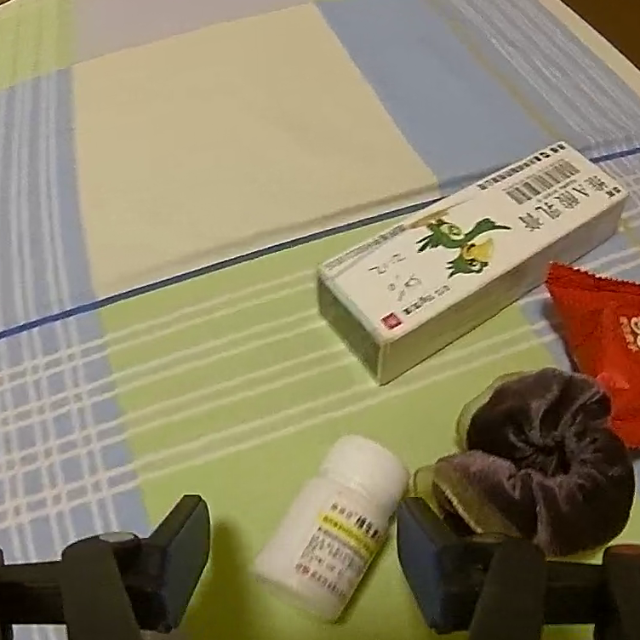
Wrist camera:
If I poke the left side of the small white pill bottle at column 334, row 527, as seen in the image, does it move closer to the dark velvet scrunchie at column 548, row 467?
yes
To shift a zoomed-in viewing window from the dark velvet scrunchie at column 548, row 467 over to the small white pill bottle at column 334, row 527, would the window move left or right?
left
